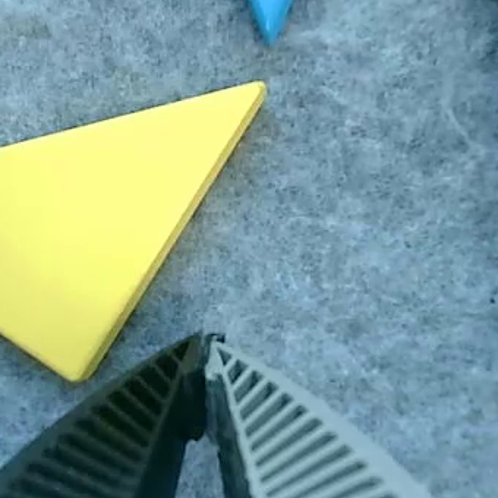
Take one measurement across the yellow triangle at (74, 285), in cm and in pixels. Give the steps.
True size ≈ 4.5 cm
Endpoints: (37, 138), (96, 368)
Size in pixels = √((96 − 37)² + (368 − 138)²) = 237 px
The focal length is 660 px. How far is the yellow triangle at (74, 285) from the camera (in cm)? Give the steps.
Distance from the camera = focal length × true size ÷ size in pixels = 660 × 4.5 ÷ 237 = 12.5 cm
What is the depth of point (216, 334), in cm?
12.7
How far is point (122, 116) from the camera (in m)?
0.134
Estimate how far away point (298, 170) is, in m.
0.129
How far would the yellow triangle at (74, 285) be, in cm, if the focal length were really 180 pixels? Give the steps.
Distance from the camera = focal length × true size ÷ size in pixels = 180 × 4.5 ÷ 237 = 3.4 cm
